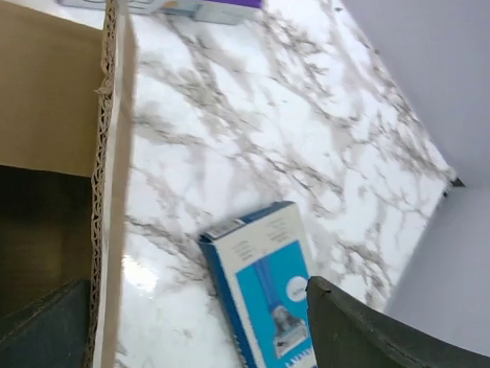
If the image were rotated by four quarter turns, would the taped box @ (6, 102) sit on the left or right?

left

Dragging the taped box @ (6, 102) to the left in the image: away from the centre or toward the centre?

away from the centre

